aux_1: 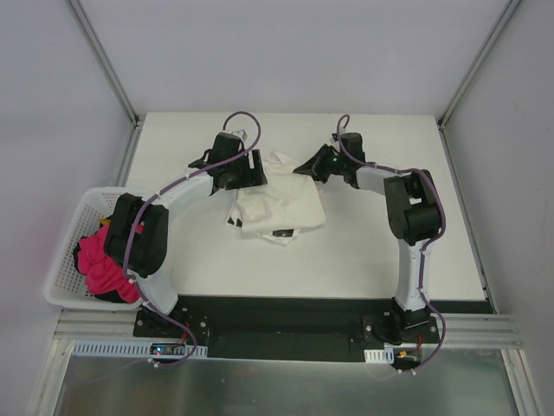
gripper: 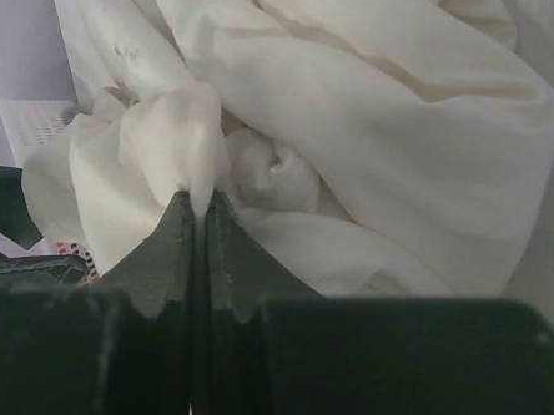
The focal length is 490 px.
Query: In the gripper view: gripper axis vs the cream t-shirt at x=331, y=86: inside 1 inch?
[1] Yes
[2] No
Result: 2
